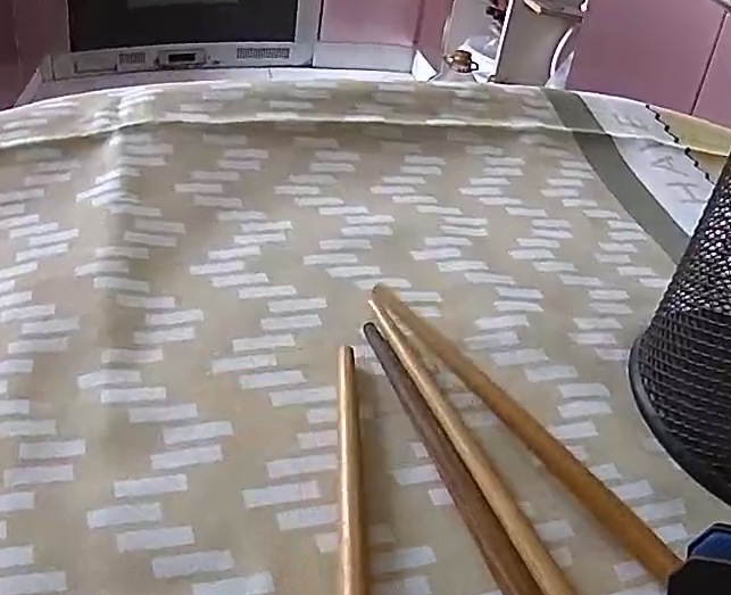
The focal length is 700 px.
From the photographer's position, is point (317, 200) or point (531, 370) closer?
point (531, 370)

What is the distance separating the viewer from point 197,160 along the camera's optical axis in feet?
0.796

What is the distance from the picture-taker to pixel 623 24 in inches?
45.99

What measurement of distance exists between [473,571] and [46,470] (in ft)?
0.319

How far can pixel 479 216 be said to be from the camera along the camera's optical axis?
0.250 metres

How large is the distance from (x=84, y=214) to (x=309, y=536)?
133mm

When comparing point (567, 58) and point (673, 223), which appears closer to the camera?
point (673, 223)

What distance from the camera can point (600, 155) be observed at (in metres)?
0.302

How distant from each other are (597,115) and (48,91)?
85.11 inches

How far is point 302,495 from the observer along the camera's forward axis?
14.7cm

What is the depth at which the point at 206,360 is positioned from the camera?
0.176 metres

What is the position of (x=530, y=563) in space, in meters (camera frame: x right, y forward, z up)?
(0.035, 0.136, -0.054)

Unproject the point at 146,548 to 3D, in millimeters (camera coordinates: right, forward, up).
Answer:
(-45, 131, -50)

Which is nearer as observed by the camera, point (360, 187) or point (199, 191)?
point (199, 191)

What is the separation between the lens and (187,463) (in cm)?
15.0

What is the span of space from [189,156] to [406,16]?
7.528ft

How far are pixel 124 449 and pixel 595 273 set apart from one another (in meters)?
0.164

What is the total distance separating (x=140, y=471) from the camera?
0.478 ft

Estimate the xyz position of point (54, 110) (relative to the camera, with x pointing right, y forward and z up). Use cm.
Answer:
(-12.0, 25.2, 7.9)

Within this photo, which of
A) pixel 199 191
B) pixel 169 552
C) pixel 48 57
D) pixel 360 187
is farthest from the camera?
pixel 48 57

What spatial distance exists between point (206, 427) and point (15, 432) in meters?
0.047

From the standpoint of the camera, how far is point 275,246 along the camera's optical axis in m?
0.218

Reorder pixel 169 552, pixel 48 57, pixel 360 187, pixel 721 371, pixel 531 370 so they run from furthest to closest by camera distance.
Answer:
pixel 48 57 > pixel 360 187 > pixel 531 370 > pixel 721 371 > pixel 169 552
